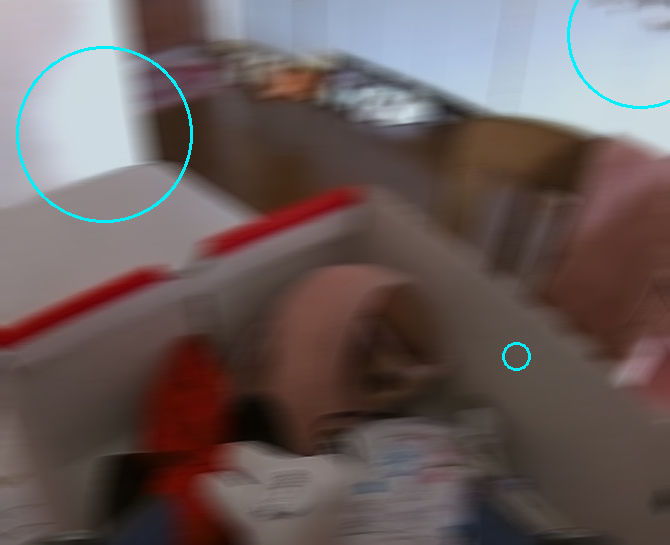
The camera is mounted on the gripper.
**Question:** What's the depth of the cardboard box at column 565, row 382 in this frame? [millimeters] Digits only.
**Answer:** 244

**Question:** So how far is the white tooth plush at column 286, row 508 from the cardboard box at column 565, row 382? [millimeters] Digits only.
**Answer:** 133

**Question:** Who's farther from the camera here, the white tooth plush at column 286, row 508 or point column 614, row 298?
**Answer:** point column 614, row 298

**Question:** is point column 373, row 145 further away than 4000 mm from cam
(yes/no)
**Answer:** no

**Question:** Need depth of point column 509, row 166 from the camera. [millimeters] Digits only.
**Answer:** 631

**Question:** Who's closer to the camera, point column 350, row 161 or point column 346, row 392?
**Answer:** point column 346, row 392

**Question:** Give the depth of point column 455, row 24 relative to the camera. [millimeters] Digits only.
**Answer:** 1939

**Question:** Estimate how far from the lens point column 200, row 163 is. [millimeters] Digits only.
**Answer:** 2073

